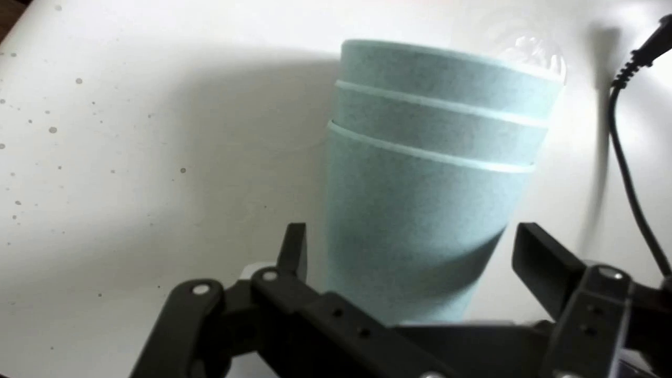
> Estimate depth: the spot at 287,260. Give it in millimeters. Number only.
126
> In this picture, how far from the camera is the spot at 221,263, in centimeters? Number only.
20.6
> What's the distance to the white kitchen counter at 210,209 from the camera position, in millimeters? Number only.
200
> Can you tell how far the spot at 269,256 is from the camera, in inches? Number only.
8.3
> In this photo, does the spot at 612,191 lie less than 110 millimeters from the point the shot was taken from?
No.
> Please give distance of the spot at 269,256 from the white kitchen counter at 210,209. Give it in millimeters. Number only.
40
